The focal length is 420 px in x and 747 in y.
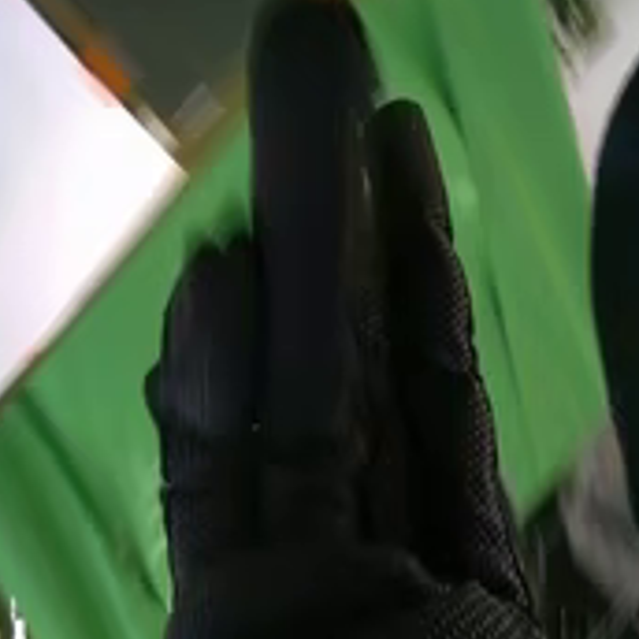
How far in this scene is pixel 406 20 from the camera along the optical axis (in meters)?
1.290

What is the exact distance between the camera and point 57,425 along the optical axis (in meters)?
1.236

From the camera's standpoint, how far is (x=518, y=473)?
58.38 inches

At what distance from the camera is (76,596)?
124.2 centimetres

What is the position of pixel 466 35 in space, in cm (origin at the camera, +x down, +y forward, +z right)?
(-49.4, 129.1, 45.4)

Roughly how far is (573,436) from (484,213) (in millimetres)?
607

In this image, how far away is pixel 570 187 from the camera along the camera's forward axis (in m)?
1.315

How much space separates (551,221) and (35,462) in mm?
1634

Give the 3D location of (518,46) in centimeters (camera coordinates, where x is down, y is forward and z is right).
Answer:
(-47.4, 128.1, 61.4)

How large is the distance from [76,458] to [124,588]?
262 millimetres

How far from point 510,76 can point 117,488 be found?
1.396 m

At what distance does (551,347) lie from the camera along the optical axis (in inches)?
56.30

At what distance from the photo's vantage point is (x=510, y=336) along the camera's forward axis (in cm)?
143.2

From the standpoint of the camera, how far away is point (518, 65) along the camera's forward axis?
1.285m

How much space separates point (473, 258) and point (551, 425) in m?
0.484

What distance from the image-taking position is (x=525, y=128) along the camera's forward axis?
1.302 meters

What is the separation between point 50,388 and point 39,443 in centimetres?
9.6

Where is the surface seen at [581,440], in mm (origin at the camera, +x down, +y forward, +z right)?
(250, 1496, 966)
